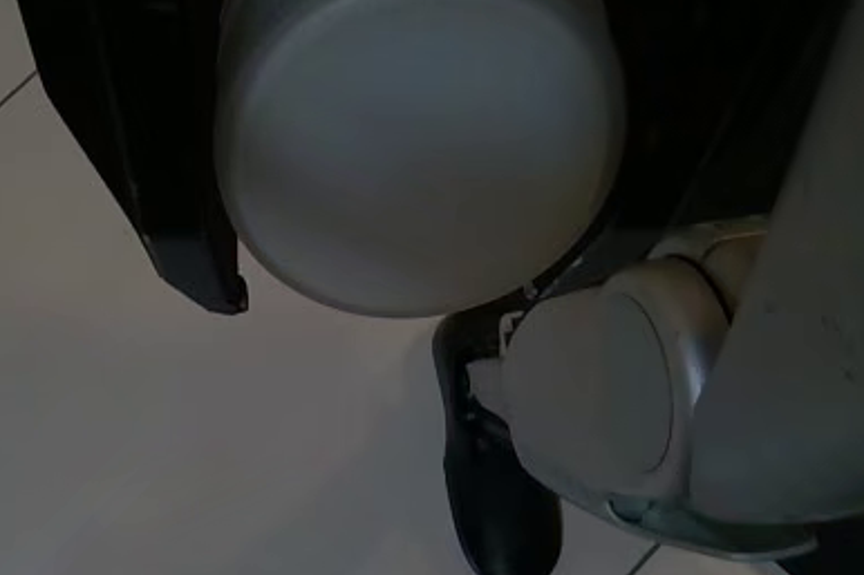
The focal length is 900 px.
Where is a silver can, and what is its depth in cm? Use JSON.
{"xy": [417, 112], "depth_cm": 7.5}
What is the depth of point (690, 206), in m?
0.079
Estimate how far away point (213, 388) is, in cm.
58.7
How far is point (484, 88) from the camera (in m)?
0.074
